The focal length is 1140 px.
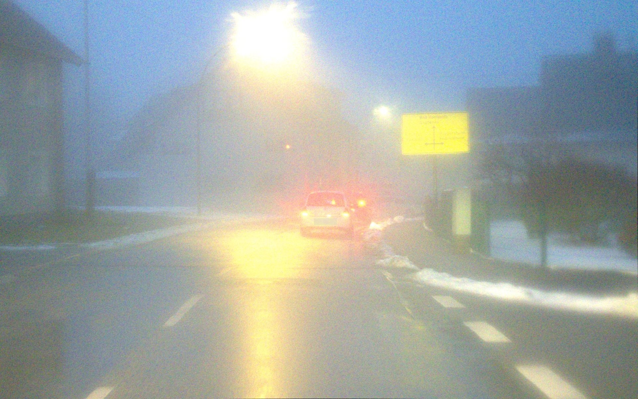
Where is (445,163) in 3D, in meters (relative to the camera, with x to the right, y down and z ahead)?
(5.28, -1.31, 46.81)

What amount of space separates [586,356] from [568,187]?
46.1 feet

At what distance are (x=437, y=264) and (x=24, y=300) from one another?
6615 mm

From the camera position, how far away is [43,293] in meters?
14.9

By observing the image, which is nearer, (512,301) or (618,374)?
(618,374)

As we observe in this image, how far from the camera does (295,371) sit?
8749 millimetres

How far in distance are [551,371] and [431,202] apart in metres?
38.0

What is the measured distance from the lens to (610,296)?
14.0 m

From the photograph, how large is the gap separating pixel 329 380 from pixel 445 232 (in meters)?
38.6

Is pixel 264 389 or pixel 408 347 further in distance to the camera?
pixel 408 347

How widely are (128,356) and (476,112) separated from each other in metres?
37.9

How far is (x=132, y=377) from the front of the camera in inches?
345

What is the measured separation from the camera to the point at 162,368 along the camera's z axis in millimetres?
9118

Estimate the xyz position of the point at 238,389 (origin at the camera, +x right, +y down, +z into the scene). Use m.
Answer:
(-0.56, 1.38, 8.14)

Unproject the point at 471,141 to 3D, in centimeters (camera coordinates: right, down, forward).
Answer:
(632, -217, 4645)

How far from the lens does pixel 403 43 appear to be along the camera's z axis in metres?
46.6

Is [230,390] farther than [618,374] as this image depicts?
No

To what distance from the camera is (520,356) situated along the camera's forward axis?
392 inches

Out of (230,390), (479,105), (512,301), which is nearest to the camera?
(230,390)

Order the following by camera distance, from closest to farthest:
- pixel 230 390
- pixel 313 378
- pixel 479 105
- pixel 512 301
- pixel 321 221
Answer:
pixel 230 390 → pixel 313 378 → pixel 512 301 → pixel 321 221 → pixel 479 105

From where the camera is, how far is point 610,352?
10035mm

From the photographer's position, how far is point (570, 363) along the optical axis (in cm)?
941

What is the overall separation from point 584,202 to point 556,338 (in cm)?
1291
